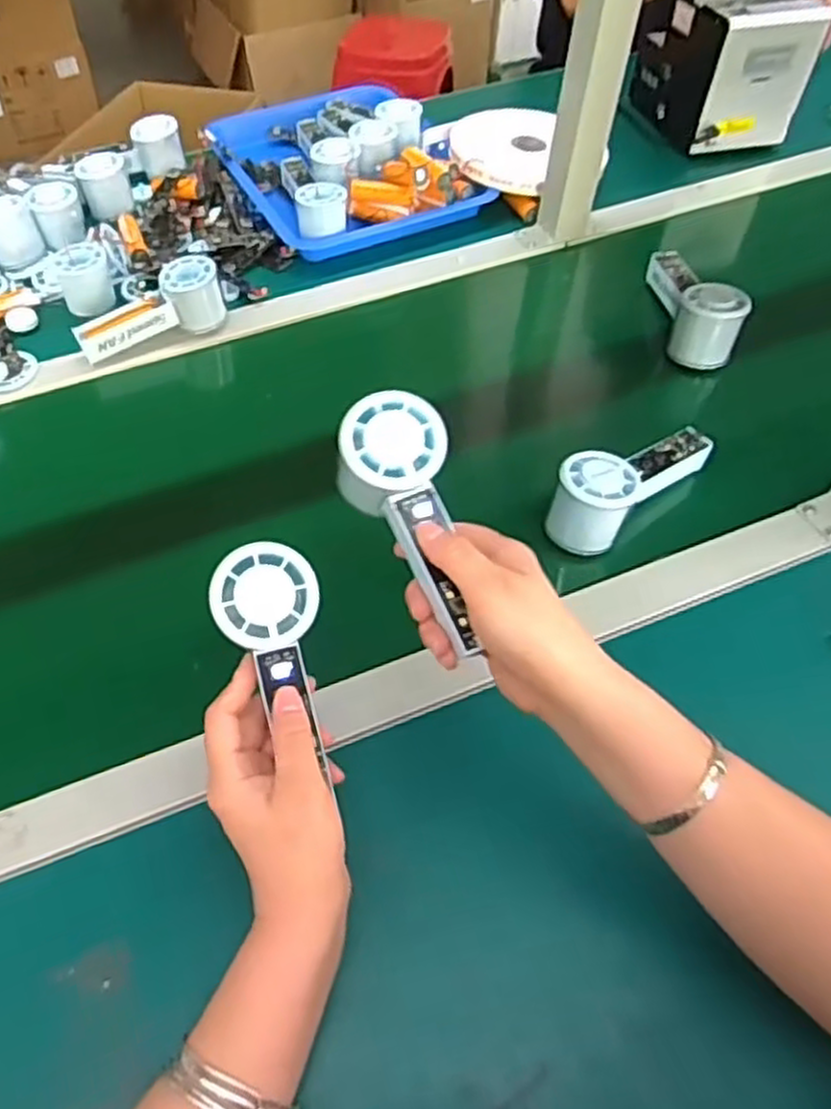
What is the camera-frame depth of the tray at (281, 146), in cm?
91.6
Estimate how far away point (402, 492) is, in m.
0.409
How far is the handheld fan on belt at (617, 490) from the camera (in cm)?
58.8
